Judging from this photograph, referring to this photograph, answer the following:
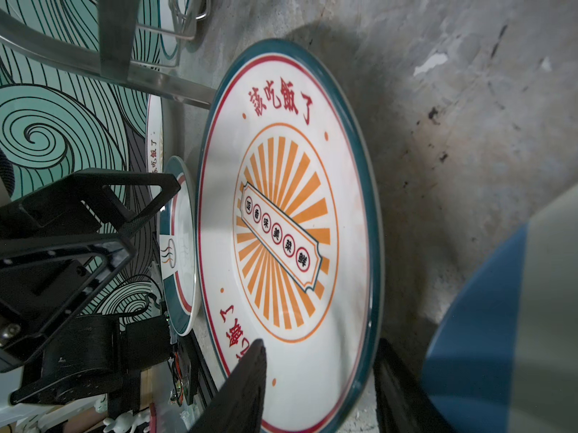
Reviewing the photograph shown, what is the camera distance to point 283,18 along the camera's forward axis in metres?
0.150

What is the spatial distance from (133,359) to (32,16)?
547 mm

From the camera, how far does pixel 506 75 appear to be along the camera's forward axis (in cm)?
6.0

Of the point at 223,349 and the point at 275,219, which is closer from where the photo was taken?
the point at 275,219

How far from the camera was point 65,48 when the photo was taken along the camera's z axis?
15.0cm

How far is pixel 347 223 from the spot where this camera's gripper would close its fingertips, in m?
0.049

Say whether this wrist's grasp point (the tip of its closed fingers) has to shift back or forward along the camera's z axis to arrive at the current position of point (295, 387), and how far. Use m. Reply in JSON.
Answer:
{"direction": "forward", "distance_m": 0.033}

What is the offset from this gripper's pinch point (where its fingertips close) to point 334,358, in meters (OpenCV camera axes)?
(0.010, 0.010, 0.012)

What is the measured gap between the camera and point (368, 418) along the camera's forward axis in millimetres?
104

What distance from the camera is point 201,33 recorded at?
28.5 centimetres

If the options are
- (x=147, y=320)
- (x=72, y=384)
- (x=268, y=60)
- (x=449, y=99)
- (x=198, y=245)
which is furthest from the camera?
(x=147, y=320)

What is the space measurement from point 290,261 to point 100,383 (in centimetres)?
33.0

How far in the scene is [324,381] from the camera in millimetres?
109

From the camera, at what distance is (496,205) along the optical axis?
0.063 metres

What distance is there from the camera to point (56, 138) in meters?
0.520

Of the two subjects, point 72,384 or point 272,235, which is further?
point 72,384

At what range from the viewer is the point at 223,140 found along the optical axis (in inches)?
7.58

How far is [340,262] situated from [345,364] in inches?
1.50

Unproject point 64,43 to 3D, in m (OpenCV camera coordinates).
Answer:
(-0.121, -0.089, 0.149)

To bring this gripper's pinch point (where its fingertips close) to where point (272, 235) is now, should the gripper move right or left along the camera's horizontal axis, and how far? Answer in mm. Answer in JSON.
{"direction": "left", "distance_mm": 20}

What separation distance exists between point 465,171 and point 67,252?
0.187 m

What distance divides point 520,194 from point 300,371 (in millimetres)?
121

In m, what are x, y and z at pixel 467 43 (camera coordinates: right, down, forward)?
(0.054, -0.049, 0.067)

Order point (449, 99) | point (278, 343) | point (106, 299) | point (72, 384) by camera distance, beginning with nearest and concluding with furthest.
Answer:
1. point (449, 99)
2. point (278, 343)
3. point (72, 384)
4. point (106, 299)

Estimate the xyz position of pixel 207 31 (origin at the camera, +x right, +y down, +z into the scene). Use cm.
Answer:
(-8.4, -18.3, 26.7)

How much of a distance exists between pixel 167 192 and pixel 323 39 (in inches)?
7.14

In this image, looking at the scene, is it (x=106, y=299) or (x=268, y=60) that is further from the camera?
(x=106, y=299)
